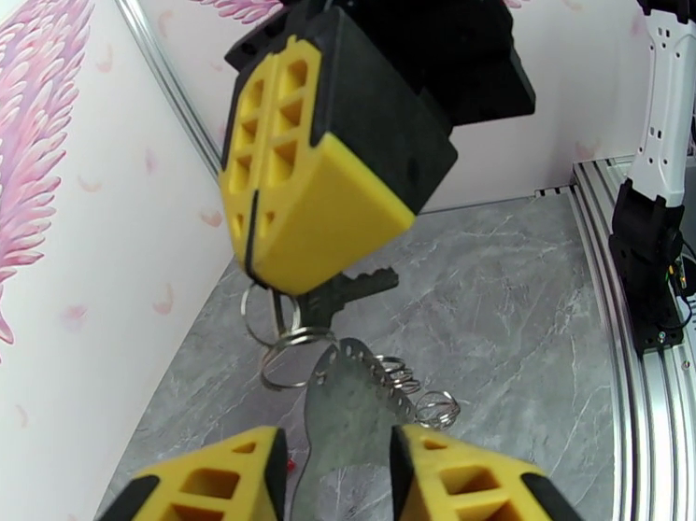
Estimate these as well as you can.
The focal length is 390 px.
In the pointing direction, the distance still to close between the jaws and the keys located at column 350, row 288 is 4 centimeters.
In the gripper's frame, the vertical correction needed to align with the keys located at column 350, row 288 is 2 centimeters up.
